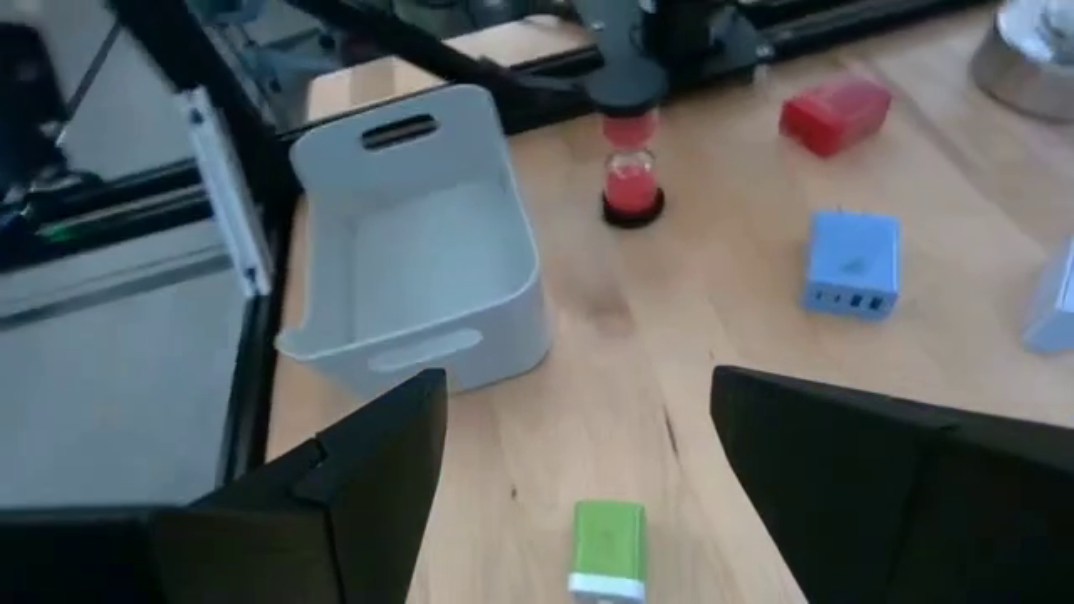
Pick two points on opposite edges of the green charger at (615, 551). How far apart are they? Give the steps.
Actual size ~ 3.0 cm
Opposite edges: (573, 551), (645, 551)
Size in the image = 645 - 573 = 72 px
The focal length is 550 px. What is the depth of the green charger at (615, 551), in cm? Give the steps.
Distance from the camera = focal length * actual size / size in the image = 550 * 3.0 / 72 = 22.9 cm
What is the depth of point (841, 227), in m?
0.312
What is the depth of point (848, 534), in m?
0.069
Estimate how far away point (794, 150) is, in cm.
39.4
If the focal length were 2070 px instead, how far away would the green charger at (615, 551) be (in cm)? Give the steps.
Distance from the camera = focal length * actual size / size in the image = 2070 * 3.0 / 72 = 86.2 cm
